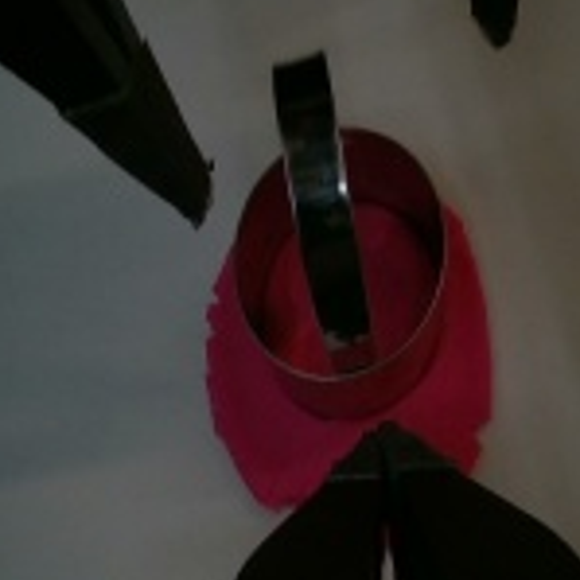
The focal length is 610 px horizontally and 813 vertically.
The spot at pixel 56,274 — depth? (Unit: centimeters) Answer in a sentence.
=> From the lens, the spot at pixel 56,274 is about 20.3 centimeters away.
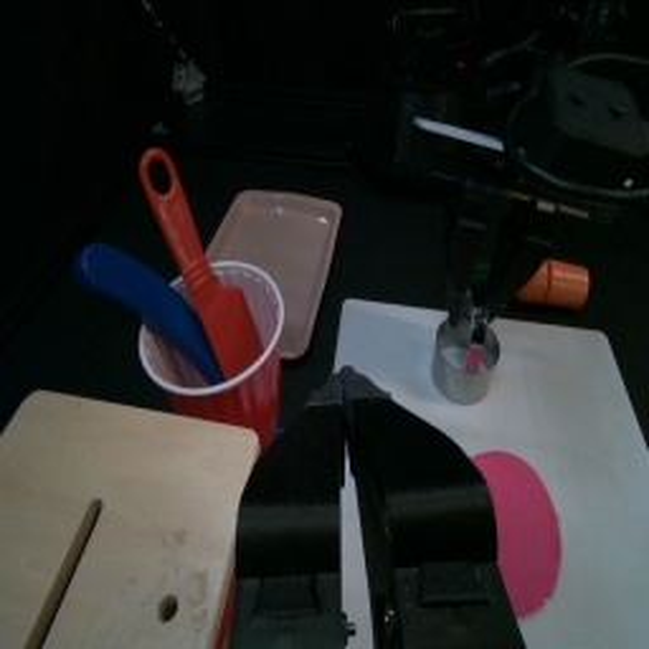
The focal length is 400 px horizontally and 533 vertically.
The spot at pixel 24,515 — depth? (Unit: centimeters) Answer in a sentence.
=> From the lens, the spot at pixel 24,515 is about 19.5 centimeters away.
